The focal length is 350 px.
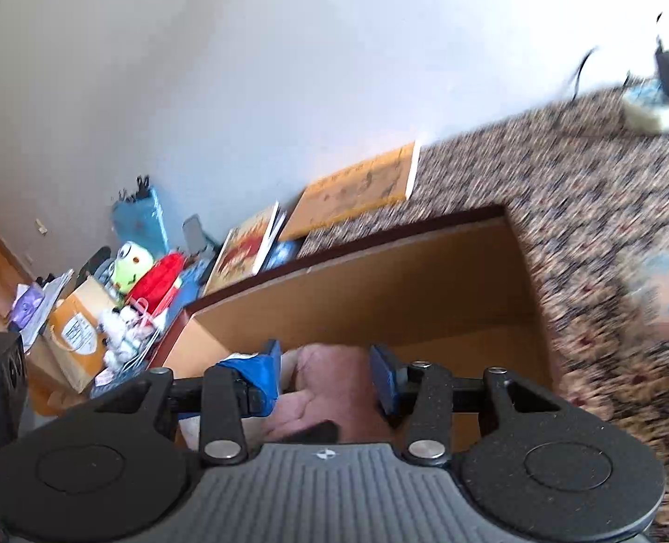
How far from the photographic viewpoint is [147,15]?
1.666 ft

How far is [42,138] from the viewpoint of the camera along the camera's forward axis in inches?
32.54

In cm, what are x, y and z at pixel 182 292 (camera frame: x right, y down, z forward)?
(-33.2, 4.7, 70.9)

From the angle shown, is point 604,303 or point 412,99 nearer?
point 604,303

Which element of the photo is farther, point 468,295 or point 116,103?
point 116,103

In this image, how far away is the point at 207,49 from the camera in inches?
21.80

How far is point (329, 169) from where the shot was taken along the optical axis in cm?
68.8

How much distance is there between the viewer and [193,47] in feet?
1.818

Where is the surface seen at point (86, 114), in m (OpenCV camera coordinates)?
(-0.704, -0.443, 0.724)

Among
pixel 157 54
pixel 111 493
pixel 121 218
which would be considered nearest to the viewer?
pixel 111 493

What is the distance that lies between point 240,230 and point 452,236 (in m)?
0.578

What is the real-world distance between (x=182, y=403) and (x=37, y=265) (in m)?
2.284

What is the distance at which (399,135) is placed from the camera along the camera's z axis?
598 mm

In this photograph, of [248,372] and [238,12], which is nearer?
[248,372]

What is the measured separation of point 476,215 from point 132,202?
922mm

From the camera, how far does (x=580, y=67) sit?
0.398 m

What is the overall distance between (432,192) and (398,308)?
256 millimetres

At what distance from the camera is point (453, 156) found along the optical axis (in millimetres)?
514

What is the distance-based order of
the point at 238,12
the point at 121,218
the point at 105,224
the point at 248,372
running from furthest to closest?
1. the point at 105,224
2. the point at 121,218
3. the point at 238,12
4. the point at 248,372

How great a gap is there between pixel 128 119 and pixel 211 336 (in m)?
0.695

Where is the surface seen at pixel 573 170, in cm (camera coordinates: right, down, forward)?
(28.2, -11.6, 32.7)

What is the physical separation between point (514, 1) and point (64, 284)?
53.21 inches

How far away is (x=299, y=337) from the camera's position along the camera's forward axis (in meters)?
0.331
